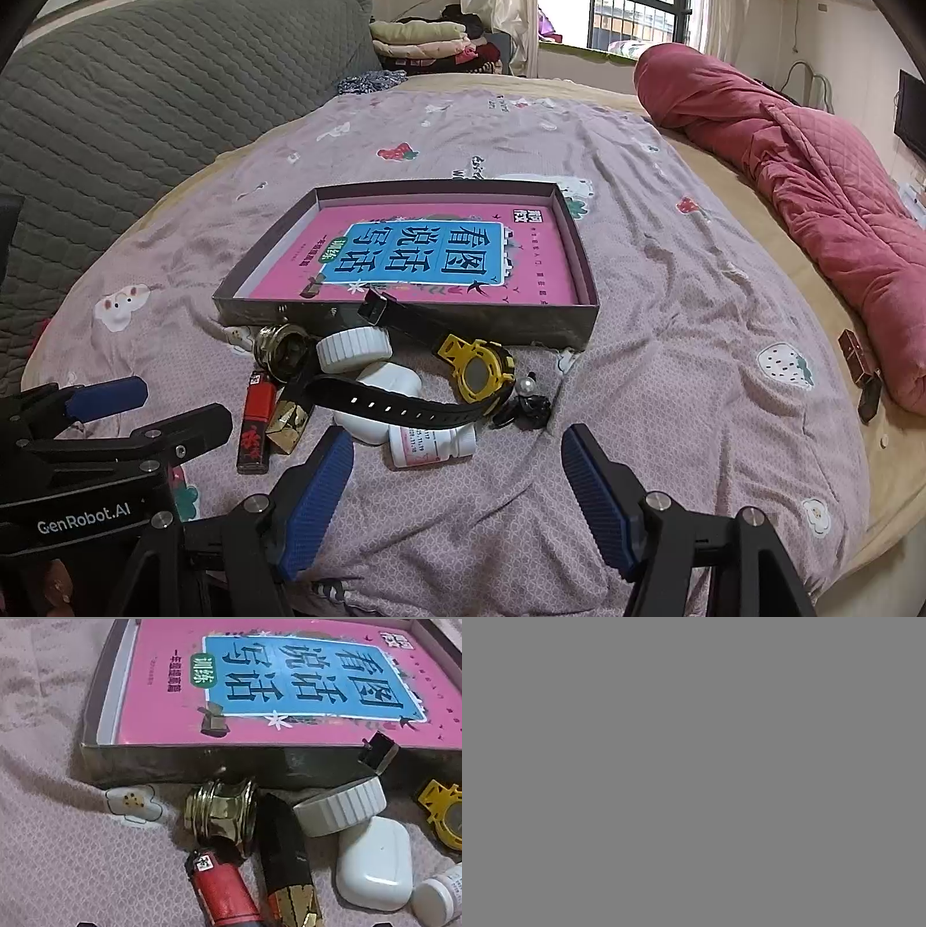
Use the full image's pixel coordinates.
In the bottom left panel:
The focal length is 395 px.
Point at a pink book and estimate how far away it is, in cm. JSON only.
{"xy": [290, 685], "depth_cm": 28.2}
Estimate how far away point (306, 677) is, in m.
0.29
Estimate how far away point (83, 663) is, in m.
0.29
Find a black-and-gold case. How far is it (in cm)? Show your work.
Location: (290, 878)
Opposite edges: (264, 878), (309, 868)
Span in pixels = sqrt((309 - 264)^2 + (878 - 868)^2) = 46 px
Real span: about 2.3 cm
Depth = focal length * real span / span in pixels = 395 * 2.3 / 46 = 19.7 cm
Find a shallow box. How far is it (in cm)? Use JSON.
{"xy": [111, 693], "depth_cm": 25.3}
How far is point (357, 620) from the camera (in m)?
0.36
